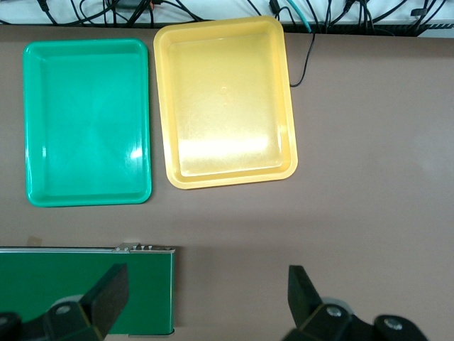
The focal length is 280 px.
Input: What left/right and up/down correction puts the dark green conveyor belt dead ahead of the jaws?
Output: 0.250 m left, 0.185 m down
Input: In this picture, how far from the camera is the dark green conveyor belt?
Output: about 0.502 m
